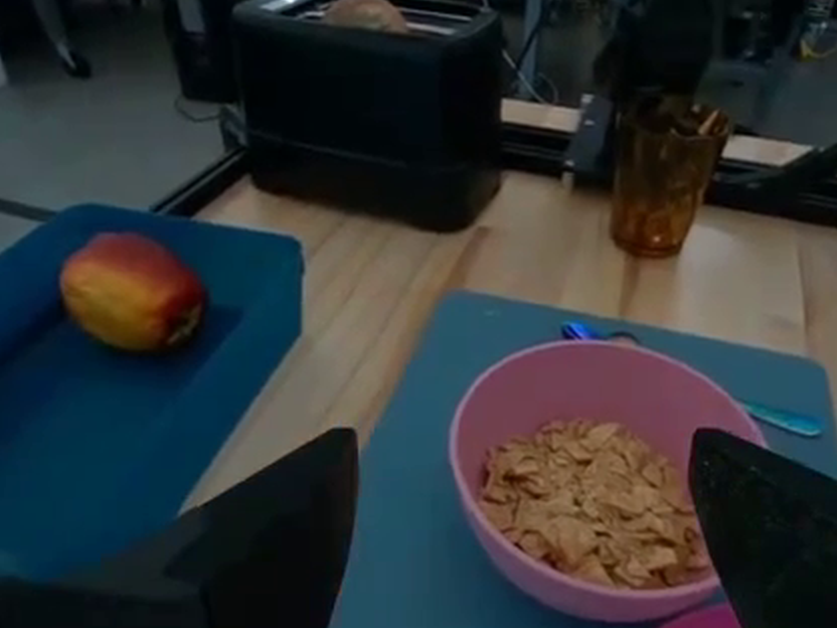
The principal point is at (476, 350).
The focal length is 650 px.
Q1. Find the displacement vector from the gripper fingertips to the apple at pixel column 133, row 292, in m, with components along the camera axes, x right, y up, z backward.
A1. -0.227, 0.056, -0.303

